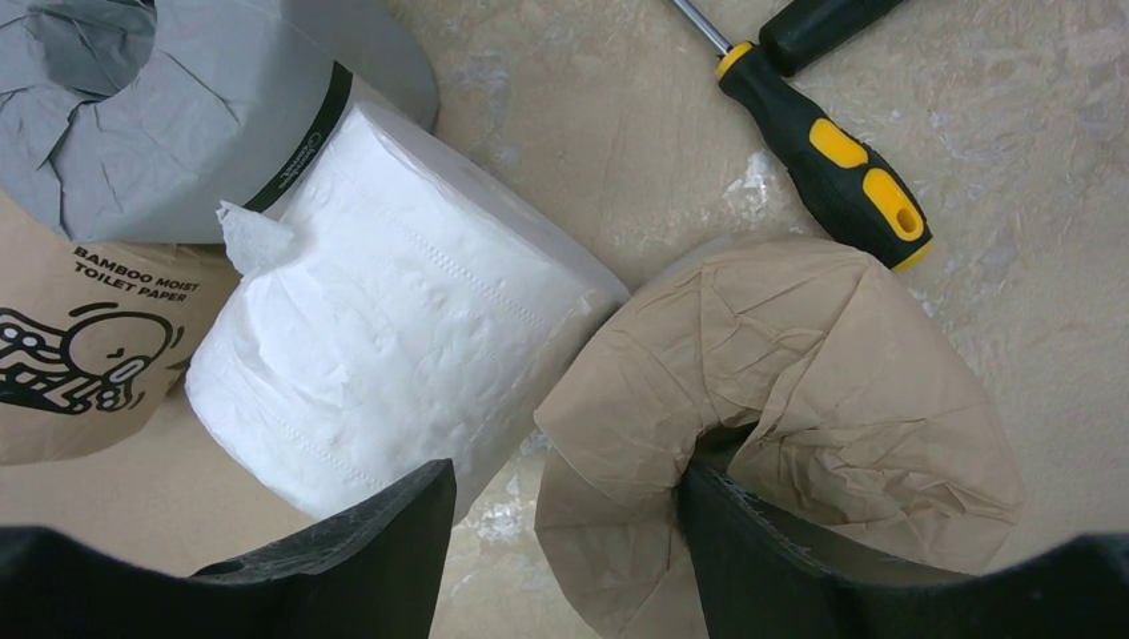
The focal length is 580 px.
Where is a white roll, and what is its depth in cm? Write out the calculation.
Position in the image: (421, 302)
Edge pixels: (223, 214), (522, 438)
Size in the image = sqrt((522 - 223)^2 + (438 - 214)^2) = 374 px
Physical size ≈ 10.6 cm
Distance = focal length * physical size / size in the image = 580 * 10.6 / 374 = 16.4 cm
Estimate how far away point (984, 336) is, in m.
0.224
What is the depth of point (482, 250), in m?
0.148
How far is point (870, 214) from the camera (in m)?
0.200
